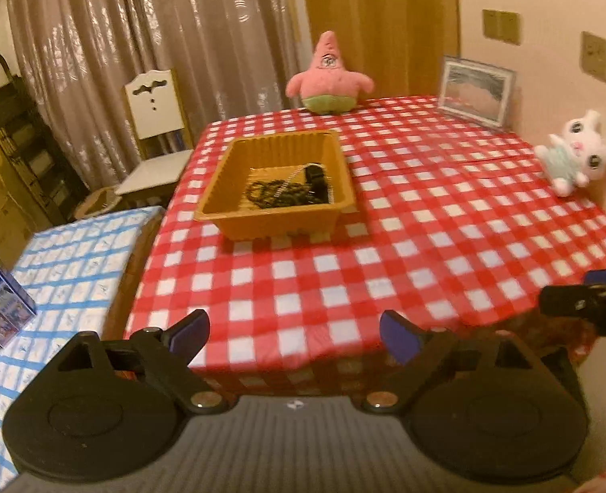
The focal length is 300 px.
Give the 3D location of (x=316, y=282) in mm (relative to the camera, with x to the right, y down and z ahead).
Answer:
(16, 44, 365)

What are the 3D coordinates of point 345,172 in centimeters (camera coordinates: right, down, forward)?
(6.3, -10.9, 43.3)

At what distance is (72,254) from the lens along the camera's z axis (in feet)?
3.088

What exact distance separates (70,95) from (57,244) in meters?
1.145

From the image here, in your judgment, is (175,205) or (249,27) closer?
(175,205)

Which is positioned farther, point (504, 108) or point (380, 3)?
point (380, 3)

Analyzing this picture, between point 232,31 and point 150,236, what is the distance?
122.7 cm

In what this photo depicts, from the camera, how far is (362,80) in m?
0.742

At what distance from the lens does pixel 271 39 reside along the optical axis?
1.374 meters

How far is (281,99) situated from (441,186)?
1.417m

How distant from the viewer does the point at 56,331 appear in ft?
2.188

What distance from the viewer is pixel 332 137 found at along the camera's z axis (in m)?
0.538

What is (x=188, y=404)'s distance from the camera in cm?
5.6

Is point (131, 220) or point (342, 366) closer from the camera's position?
point (342, 366)

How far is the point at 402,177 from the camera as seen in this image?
0.517m

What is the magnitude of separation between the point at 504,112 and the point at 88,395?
0.859 m

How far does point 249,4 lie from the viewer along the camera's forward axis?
47.43 inches

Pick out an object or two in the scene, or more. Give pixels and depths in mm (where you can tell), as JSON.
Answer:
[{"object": "pink starfish plush", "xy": [328, 76], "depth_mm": 715}, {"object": "white bunny plush", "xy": [576, 154]}, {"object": "small blue box", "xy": [2, 295]}, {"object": "blue-checked cloth", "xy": [74, 259], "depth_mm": 915}, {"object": "bench", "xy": [423, 235], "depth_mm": 401}, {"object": "orange plastic tray", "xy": [222, 187], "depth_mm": 467}]
